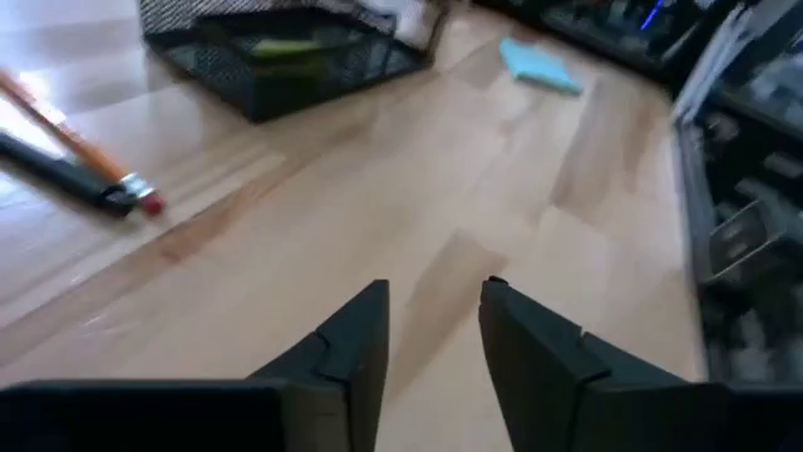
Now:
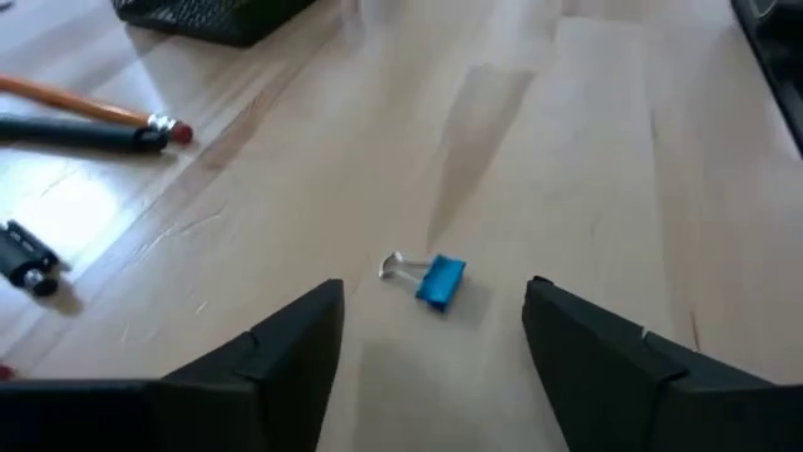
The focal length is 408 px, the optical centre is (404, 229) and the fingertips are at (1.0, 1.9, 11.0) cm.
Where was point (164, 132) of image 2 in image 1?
[132, 199]
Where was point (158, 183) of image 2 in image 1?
[105, 254]
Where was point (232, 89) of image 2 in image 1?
[225, 166]
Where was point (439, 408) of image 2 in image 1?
out of view
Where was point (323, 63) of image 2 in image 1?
[322, 169]
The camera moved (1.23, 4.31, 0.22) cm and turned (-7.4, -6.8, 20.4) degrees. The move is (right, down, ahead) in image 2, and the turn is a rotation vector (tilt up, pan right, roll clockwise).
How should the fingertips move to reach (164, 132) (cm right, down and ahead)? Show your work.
Same point in image 1: (132, 199)
Lens distortion: small
Corrected for the turn = (132, 199) rotated by (7.4, 6.8, -20.4) degrees = (193, 233)
Disparity in y = 233 - 132 = 101 px
Pixels from centre = 233 - 229 = 4 px
Depth = (focal length * move down - pixels from centre * move ahead) / disparity = (408 * 4.31 - 4 * 0.22) / 101 = (1758.48 - 0.88) / 101 = 1757.6 / 101 = 17.4 cm
Right of the camera = (x - centre x) * depth / focal length = (164 - 404) * 17.4 / 408 = -10.2 cm
Down from the camera = (y - centre y) * depth / focal length = (132 - 229) * 17.4 / 408 = -4.1 cm
From the fingertips = (right, down, depth) - fingertips = (-10.2, -4.1, 17.4) - (1.0, 1.9, 11.0) = (-11.2, -6.0, 6.4) cm
If I closed now, would that point be between the fingertips? no
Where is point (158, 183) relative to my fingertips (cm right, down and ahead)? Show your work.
Same point in image 1: (105, 254)
Lens distortion: small
Corrected for the turn = (105, 254) rotated by (7.4, 6.8, -20.4) degrees = (192, 288)
Disparity in y = 288 - 183 = 105 px
Pixels from centre = 288 - 229 = 59 px
Depth = (focal length * move down - pixels from centre * move ahead) / disparity = (408 * 4.31 - 59 * 0.22) / 105 = (1758.48 - 12.98) / 105 = 1745.5 / 105 = 16.6 cm
Right of the camera = (x - centre x) * depth / focal length = (158 - 404) * 16.6 / 408 = -10.0 cm
Down from the camera = (y - centre y) * depth / focal length = (183 - 229) * 16.6 / 408 = -1.9 cm
From the fingertips = (right, down, depth) - fingertips = (-10.0, -1.9, 16.6) - (1.0, 1.9, 11.0) = (-11.0, -3.8, 5.6) cm
If I closed now, would that point be between the fingertips? no
